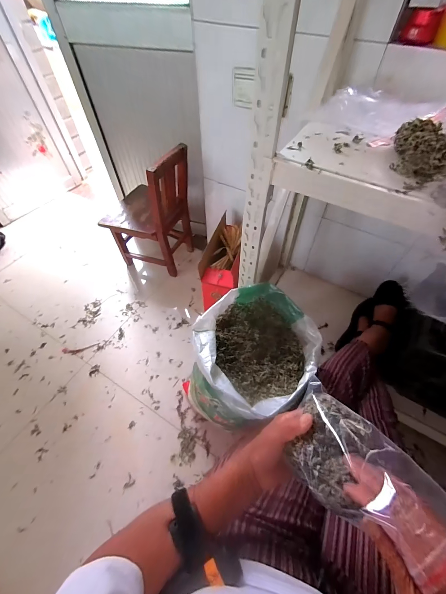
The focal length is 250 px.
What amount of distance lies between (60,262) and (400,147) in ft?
5.080

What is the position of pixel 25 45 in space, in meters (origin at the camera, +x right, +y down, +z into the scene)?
(-1.056, -1.347, 1.360)

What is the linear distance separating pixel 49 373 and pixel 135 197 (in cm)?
89.1

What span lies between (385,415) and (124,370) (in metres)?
0.921

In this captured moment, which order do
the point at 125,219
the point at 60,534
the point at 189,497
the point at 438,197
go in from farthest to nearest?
the point at 125,219
the point at 60,534
the point at 438,197
the point at 189,497

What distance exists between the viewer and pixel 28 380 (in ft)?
3.383

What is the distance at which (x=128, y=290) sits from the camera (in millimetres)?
1299

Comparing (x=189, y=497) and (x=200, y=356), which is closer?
(x=189, y=497)

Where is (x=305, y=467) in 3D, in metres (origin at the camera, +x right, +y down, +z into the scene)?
(0.096, 0.199, 0.298)

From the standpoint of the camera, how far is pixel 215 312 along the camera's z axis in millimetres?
592

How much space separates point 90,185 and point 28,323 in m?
1.135

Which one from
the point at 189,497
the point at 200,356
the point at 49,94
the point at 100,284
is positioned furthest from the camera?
the point at 49,94

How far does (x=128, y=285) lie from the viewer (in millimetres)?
1320

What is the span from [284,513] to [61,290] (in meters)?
1.347

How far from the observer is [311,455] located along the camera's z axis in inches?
11.81

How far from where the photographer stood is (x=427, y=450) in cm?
91.6

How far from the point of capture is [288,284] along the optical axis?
43.57 inches

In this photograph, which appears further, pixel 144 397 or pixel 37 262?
pixel 37 262

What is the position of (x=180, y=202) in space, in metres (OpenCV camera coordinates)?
(-0.194, -0.438, 1.177)

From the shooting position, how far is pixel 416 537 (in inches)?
7.89

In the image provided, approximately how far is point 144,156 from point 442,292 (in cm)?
141.9

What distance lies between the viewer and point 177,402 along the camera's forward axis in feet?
3.261

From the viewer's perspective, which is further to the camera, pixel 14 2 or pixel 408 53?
pixel 14 2
